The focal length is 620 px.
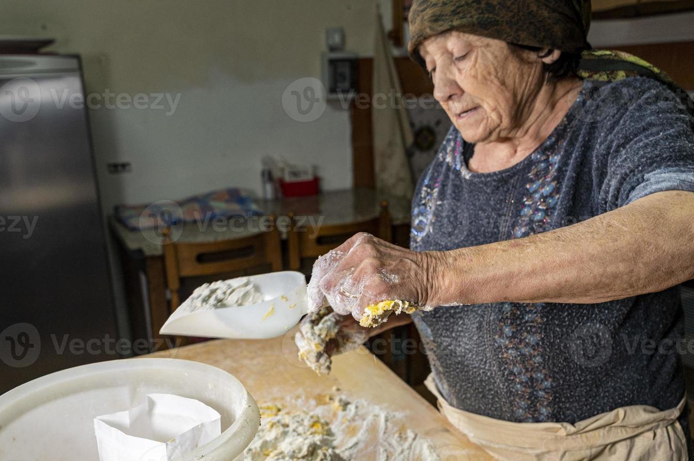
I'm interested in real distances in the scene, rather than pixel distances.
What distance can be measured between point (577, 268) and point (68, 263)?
94.5 inches

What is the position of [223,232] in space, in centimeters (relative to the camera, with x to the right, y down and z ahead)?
(-57, 1, 286)

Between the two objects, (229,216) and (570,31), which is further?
(229,216)

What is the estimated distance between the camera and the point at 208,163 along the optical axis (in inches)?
134

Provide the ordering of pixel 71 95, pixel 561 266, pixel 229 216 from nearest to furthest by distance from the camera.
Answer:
pixel 561 266 → pixel 71 95 → pixel 229 216

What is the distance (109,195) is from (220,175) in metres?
0.59

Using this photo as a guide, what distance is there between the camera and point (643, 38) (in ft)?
10.6

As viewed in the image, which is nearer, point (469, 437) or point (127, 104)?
point (469, 437)

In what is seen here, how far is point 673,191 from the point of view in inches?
33.7

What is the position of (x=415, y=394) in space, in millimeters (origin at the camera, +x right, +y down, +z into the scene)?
(147, 350, 1317)

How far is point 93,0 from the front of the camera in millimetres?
3015

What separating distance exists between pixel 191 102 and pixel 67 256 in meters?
1.08

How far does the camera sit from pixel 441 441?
1131 mm

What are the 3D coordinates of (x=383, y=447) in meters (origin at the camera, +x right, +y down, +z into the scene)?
(0.07, 0.40, 1.13)

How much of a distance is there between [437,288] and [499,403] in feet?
1.63

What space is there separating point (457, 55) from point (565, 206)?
0.34 meters

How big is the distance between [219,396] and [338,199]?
8.82 ft

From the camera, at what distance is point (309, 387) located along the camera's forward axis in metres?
1.36

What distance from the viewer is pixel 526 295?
2.74 ft

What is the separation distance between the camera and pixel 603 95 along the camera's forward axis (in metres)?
1.11

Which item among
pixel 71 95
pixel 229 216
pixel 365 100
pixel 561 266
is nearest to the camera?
pixel 561 266

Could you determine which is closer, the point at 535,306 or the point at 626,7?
the point at 535,306

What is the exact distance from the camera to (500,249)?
841 millimetres
